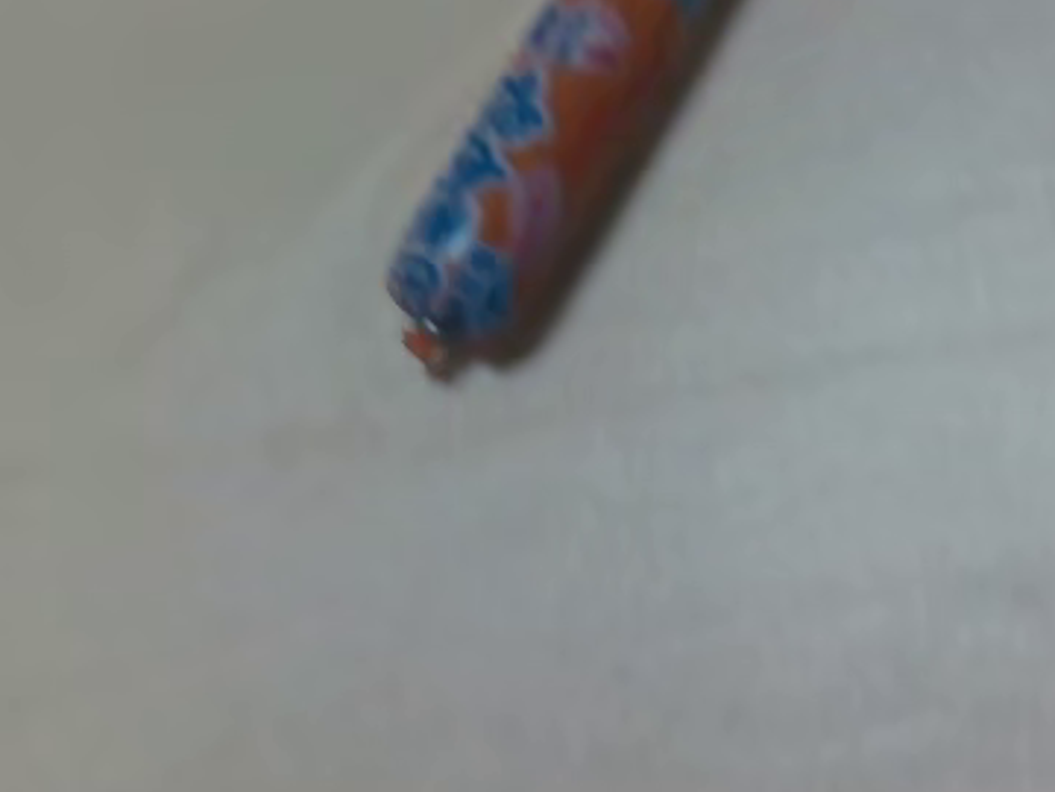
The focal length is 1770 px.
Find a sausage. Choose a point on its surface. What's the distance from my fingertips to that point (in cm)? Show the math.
Where the fingertips would meet: at (583, 567), depth ≈ 12.4 cm
Sausage: at (534, 168), depth ≈ 35.3 cm
Forward = object depth - fingertip depth = 35.3 - 12.4 = 22.9 cm
Right of the fingertips ≈ -0.3 cm
Down from the fingertips ≈ -2.3 cm
Total distance = √(forward² + right² + down²) = √(22.9² + (-0.3)² + (-2.3)²) = 23.0 cm
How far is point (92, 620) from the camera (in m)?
0.34
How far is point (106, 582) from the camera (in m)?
0.34
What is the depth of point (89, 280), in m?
0.37
